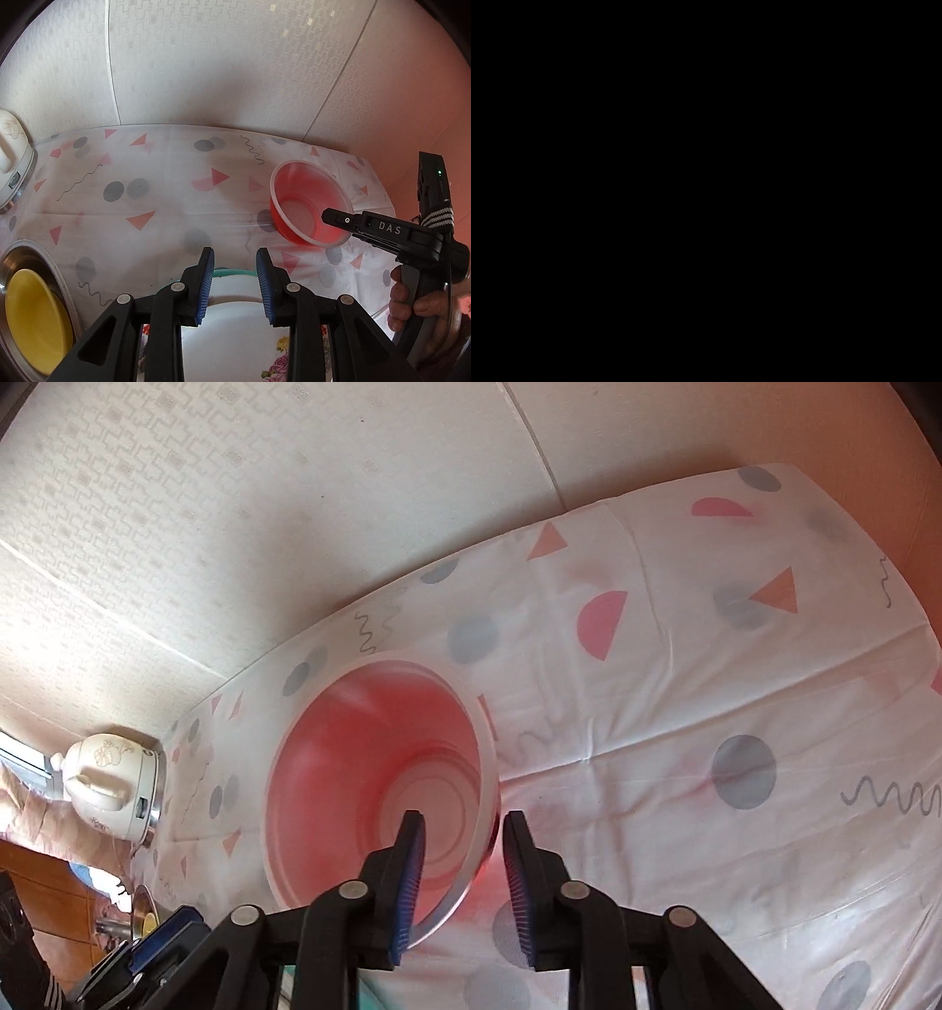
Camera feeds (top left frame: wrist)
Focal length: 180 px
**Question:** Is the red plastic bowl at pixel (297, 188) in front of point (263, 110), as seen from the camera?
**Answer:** Yep

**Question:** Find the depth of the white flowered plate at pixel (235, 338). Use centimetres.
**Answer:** 13.3 centimetres

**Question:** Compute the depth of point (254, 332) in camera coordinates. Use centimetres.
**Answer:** 13.7 centimetres

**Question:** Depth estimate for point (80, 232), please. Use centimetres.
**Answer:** 15.5 centimetres

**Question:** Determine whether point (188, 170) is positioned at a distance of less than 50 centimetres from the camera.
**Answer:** Yep

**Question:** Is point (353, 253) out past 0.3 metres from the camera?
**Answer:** Nope

